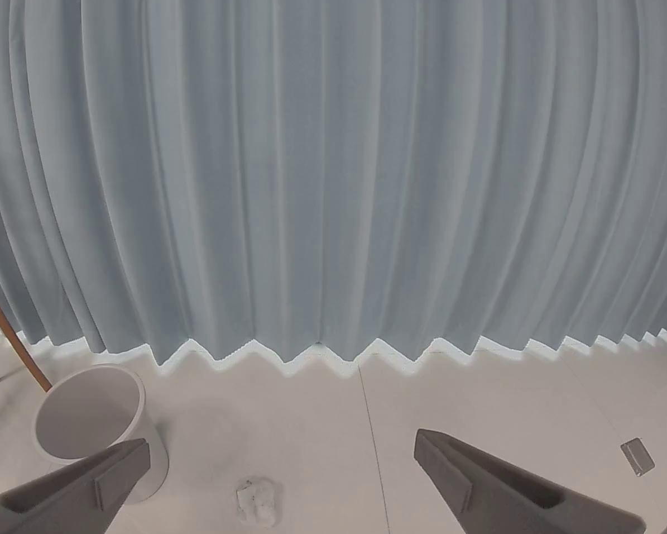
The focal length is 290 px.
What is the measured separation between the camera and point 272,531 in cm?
38.7

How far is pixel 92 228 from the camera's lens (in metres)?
0.585

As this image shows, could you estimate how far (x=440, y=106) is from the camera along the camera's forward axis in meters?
0.553

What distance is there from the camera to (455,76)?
0.517 metres

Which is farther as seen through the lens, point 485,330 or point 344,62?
point 485,330

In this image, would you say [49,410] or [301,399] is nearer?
[49,410]

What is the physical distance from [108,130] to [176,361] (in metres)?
0.650

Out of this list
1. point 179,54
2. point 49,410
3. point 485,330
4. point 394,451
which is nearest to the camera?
point 49,410

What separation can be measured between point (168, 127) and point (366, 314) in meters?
0.651

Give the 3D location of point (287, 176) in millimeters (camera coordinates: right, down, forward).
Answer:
(-89, -186, 574)

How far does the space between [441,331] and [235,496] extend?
0.673 metres

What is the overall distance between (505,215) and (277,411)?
0.732 meters

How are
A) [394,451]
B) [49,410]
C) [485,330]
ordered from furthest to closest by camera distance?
[485,330] > [394,451] > [49,410]

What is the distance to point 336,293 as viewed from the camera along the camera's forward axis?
751mm

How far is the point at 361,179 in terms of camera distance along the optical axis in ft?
1.948

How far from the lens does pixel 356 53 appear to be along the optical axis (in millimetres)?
494

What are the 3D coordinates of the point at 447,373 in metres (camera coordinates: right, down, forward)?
(0.333, 0.295, 0.774)

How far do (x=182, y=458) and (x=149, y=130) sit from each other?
757 mm

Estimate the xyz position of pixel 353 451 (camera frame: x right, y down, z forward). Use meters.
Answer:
(0.054, 0.398, 0.556)

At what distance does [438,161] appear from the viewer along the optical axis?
0.598 m

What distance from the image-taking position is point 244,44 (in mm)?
491

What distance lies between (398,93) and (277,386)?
28.67 inches

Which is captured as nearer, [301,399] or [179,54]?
[179,54]
